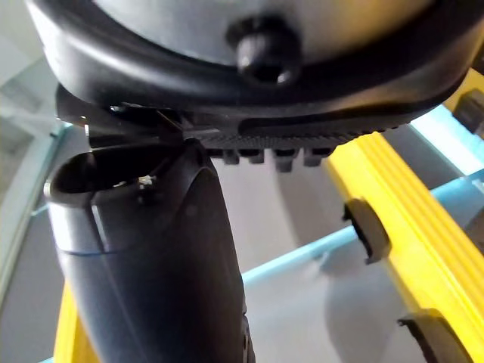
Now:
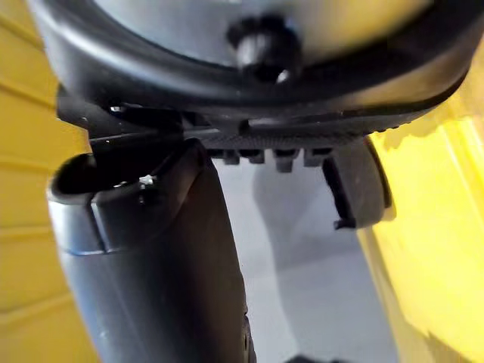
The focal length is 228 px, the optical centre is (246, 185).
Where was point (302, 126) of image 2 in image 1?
on the gripper
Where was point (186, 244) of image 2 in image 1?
on the gripper
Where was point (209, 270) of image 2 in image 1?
on the gripper
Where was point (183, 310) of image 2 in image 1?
on the gripper
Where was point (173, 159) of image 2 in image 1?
on the gripper
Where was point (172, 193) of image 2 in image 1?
on the gripper
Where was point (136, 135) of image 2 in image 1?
on the gripper
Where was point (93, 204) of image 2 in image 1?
on the gripper
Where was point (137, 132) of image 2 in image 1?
on the gripper
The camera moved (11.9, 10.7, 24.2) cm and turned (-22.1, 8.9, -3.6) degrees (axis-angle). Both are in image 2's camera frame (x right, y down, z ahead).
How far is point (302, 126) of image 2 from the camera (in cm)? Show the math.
In image 1: it moves with the camera, so can't triangulate
Depth ≈ 6.9 cm
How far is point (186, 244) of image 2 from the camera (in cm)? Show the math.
In image 1: it moves with the camera, so can't triangulate
Depth ≈ 6.1 cm
